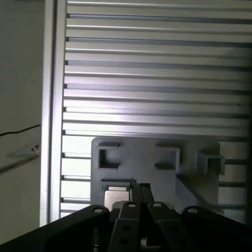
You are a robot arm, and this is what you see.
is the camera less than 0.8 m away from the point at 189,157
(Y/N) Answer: Y
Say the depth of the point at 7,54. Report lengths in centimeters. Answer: 118.7 cm or so.
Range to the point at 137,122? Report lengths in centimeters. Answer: Close to 35.7 cm.
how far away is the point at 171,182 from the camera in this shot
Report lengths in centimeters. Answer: Around 35.1 cm.
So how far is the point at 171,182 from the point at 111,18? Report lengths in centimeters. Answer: Around 29.6 cm, point to point.
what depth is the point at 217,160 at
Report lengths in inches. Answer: Approximately 12.5 in.
